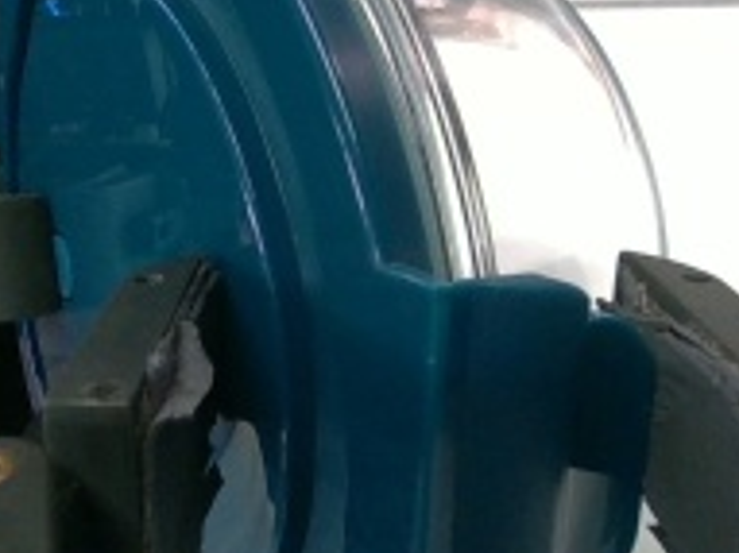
Need depth of the surface at (535,531) from the camera. Tell me briefly. -> Maybe 0.081 metres.
What depth would a depth sensor at the camera report for the surface at (152,523)? Tell me briefly. -> Depth: 0.072 metres.
Estimate how far from the lens the surface at (431,427) is. Answer in a sentence. -> That's 0.075 metres.
Report the depth value at the surface at (307,203). Answer in a sentence. -> That's 0.085 metres.
Taking depth into account, what's the distance between the surface at (342,241) and the surface at (307,203)? Tell me briefly. -> ~0.007 metres
In this picture, how far from the camera is the surface at (404,141)? Answer in a sentence. -> It's about 0.081 metres away.
how far away is the surface at (392,145) from the camera in this shot
Answer in a sentence. -> I'd estimate 0.080 metres.
